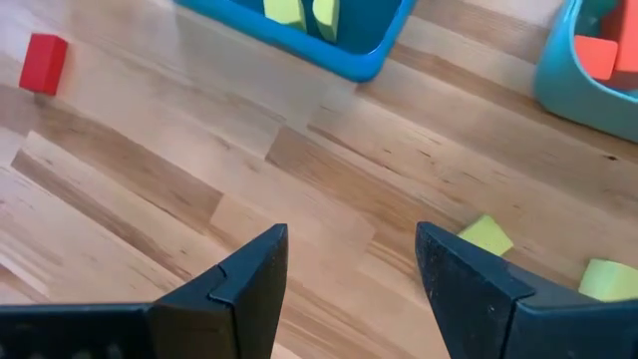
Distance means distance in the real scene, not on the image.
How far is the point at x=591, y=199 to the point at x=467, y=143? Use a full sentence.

The real-world distance between the point at x=591, y=199 and the point at x=467, y=143 is approximately 4.1 inches.

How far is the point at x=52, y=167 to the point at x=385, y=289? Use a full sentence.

The real-world distance between the point at x=52, y=167 and the point at x=385, y=289 is approximately 13.9 inches.

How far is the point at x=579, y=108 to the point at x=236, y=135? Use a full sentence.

The real-world distance between the point at x=579, y=108 and the point at x=236, y=135 is approximately 10.7 inches.

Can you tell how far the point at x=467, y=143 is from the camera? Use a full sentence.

The point at x=467, y=143 sits 10.8 inches from the camera.

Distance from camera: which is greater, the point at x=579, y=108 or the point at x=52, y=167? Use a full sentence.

Between the point at x=579, y=108 and the point at x=52, y=167, the greater distance from the camera belongs to the point at x=52, y=167.

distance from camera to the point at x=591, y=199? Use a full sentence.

The distance from the camera to the point at x=591, y=199 comes out to 10.1 inches.

